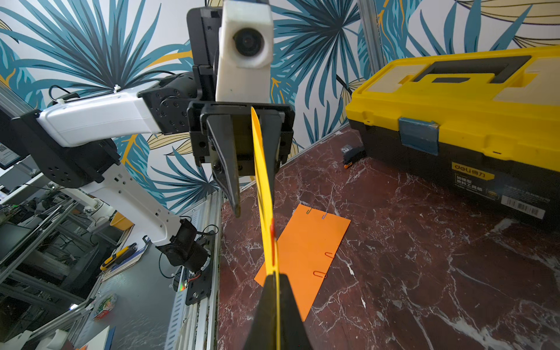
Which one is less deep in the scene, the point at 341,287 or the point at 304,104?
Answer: the point at 341,287
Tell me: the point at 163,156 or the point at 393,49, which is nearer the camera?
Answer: the point at 393,49
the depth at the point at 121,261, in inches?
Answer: around 31.1 in
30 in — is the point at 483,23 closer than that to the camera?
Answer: yes
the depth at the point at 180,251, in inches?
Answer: around 18.7 in
